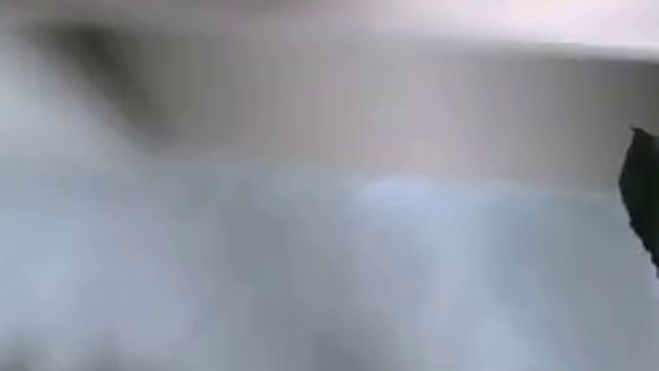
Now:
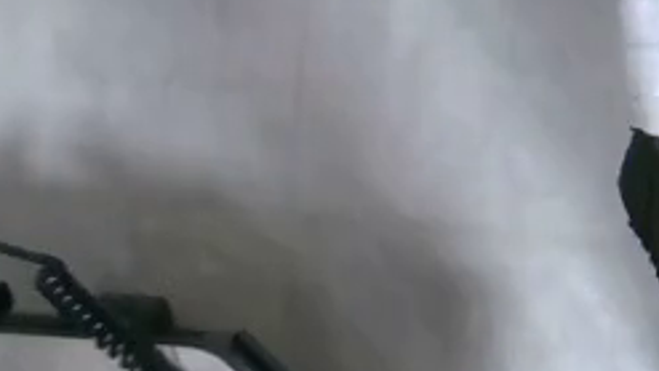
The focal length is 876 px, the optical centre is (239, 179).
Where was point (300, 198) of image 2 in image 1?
out of view
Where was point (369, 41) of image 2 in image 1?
[405, 309]
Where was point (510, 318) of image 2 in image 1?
out of view
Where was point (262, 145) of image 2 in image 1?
out of view
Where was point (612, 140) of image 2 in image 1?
out of view
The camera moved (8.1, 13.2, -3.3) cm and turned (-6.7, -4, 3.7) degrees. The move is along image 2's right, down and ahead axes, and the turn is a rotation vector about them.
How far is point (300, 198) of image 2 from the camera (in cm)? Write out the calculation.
Match in image 1: out of view, so can't triangulate
Estimated depth ≈ 76.4 cm
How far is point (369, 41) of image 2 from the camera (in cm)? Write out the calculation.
Match in image 1: (405, 309)
Lens distortion: small
With the camera's turn undone = (405, 309) rotated by (6.7, 4, -3.7) degrees = (472, 194)
Shift in y = 194 - 41 = 153 px
Pixels from centre = 194 - 179 = 15 px
Depth = (focal length * move down - pixels from centre * move ahead) / shift = (876 * 13.2 - 15 * (-3.3)) / 153 = (11563.2 - (-49.5)) / 153 = 11612.7 / 153 = 75.9 cm
